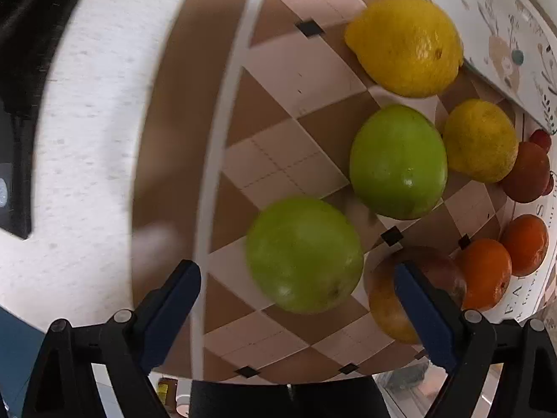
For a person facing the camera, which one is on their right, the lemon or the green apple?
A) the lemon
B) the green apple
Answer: B)
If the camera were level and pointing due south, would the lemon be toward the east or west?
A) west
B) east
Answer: A)
